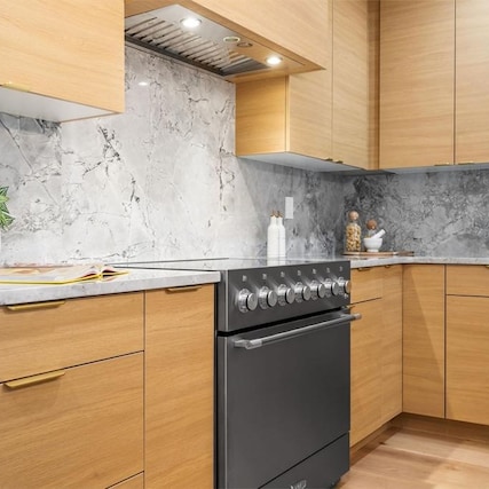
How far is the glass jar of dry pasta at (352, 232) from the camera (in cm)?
361.5
